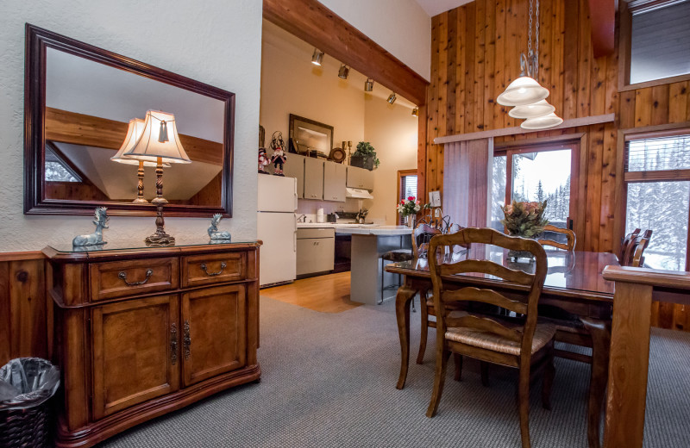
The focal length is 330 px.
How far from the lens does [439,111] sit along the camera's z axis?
5.05 meters

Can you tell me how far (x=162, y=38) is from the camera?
2006 mm

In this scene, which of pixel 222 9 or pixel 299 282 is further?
pixel 299 282

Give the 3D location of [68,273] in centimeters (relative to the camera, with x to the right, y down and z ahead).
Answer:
(-118, 21, 142)

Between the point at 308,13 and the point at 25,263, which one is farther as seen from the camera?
the point at 308,13

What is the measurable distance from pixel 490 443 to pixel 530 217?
1382 mm

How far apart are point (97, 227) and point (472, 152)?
4401mm

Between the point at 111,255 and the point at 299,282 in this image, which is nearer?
the point at 111,255

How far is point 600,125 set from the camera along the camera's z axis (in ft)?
12.5

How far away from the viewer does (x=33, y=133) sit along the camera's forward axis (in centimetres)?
157

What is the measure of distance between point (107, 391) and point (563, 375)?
8.98 ft

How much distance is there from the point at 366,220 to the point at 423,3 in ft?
13.5

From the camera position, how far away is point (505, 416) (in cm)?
177

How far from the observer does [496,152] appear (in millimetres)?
4617

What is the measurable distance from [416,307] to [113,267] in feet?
10.6

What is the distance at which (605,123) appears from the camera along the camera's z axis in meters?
3.77

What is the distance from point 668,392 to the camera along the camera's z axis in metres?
2.06

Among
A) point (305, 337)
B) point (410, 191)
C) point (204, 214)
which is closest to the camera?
point (204, 214)

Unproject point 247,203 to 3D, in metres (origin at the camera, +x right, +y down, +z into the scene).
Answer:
(-0.73, -0.15, 2.46)

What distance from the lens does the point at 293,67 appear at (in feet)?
19.7

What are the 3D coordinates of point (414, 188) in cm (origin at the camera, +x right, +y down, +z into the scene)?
(148, -76, 704)

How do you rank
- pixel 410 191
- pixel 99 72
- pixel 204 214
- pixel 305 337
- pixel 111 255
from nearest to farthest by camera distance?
pixel 111 255 < pixel 99 72 < pixel 204 214 < pixel 305 337 < pixel 410 191

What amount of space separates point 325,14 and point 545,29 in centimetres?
291
